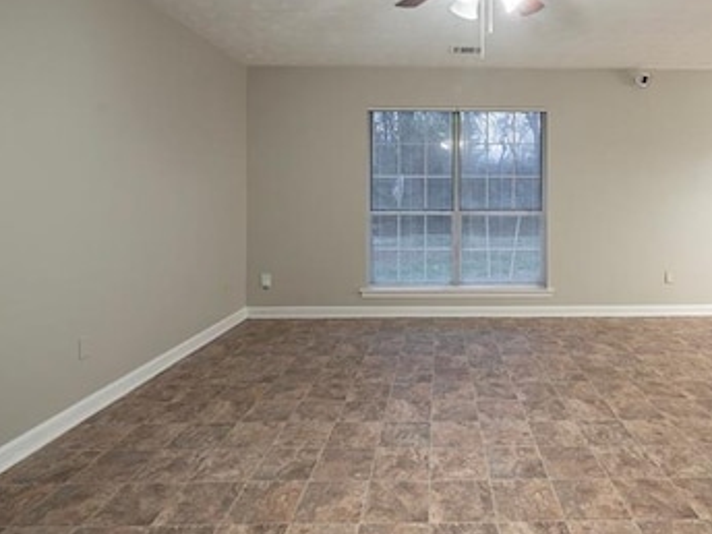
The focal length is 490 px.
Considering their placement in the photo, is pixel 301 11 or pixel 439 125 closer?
pixel 301 11

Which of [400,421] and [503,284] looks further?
[503,284]

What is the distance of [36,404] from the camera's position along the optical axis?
9.21ft

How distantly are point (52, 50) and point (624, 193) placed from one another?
4.57 metres

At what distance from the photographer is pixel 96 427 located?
2988 millimetres

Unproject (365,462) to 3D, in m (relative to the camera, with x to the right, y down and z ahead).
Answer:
(0.08, 0.89, 2.34)

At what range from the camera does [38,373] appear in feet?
9.22

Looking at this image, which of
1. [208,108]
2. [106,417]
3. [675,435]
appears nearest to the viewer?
[675,435]

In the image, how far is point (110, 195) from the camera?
3245 mm

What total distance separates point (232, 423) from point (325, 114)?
319 centimetres

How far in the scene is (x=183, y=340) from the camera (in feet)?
13.6

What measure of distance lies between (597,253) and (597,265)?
0.13 m

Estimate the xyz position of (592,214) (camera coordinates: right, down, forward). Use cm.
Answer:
(246, -54, 457)

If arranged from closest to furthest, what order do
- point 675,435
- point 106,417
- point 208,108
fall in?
point 675,435 → point 106,417 → point 208,108

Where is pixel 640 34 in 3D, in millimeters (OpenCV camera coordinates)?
(2257, -1851, 3356)

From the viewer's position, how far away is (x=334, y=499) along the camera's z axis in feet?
6.85

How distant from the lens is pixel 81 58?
2977mm

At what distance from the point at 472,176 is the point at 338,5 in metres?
2.27

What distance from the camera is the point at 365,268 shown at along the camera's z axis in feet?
16.6

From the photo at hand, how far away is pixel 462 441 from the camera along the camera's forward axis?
2.42m

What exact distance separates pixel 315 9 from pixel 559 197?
2850 millimetres

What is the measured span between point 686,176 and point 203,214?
4594mm

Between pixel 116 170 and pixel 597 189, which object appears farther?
pixel 597 189
